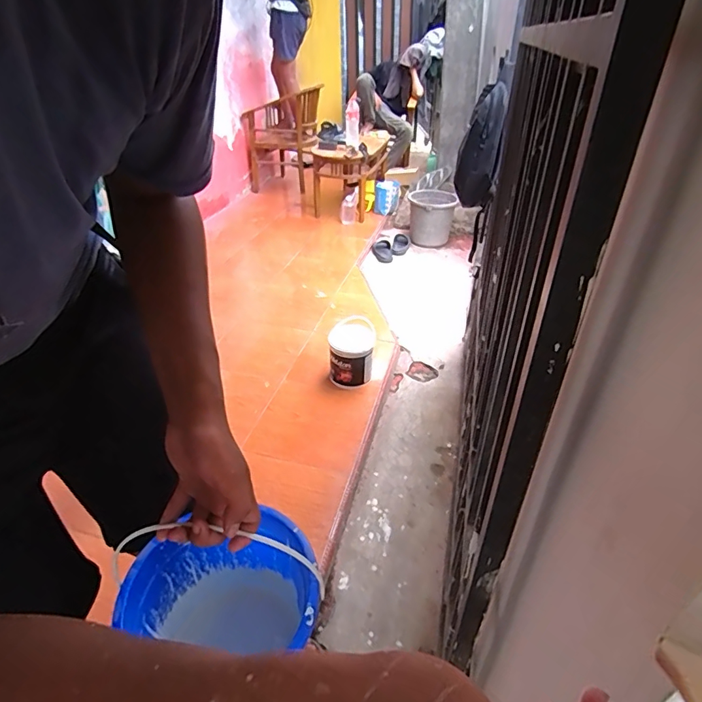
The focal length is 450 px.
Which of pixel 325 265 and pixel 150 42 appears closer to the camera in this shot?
pixel 150 42

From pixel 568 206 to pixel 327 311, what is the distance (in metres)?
1.85

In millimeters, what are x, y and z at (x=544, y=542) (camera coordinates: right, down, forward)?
(229, 226, 534)

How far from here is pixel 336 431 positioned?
1570 millimetres

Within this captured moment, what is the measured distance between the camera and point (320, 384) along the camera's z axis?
175.5 cm

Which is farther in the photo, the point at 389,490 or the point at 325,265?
the point at 325,265

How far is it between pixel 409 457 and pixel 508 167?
1001mm

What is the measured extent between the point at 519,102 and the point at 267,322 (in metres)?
1.38

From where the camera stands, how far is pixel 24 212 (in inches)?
8.76

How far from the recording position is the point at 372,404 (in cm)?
167.3

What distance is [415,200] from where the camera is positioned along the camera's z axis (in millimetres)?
2710

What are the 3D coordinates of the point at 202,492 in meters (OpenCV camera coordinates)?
(-0.146, 0.140, 0.446)

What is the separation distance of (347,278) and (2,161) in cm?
226.4

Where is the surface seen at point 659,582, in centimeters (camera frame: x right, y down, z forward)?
(31.2, 23.3, 45.7)

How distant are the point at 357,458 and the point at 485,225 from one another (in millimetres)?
975

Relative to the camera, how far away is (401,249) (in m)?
2.83

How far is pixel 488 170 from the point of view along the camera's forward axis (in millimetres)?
1501

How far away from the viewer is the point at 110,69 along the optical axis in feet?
0.77

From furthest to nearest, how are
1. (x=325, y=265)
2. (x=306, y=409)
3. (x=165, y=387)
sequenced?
(x=325, y=265)
(x=306, y=409)
(x=165, y=387)

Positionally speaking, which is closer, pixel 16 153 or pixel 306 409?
pixel 16 153

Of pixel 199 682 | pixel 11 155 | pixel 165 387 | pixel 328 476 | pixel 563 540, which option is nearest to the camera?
pixel 199 682

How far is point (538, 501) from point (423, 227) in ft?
7.92

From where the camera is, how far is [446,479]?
1470 mm
